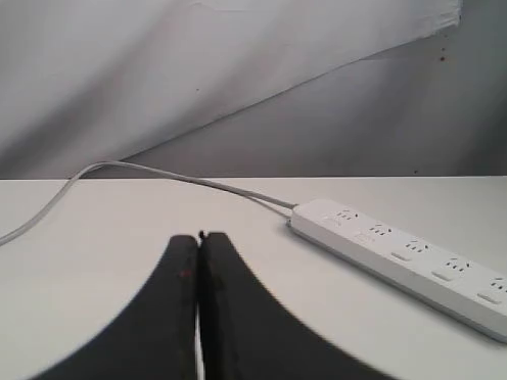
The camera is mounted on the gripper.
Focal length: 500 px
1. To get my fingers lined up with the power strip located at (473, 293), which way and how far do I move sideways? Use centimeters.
24.9 cm right, more or less.
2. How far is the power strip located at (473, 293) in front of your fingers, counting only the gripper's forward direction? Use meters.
About 0.282 m, forward only.
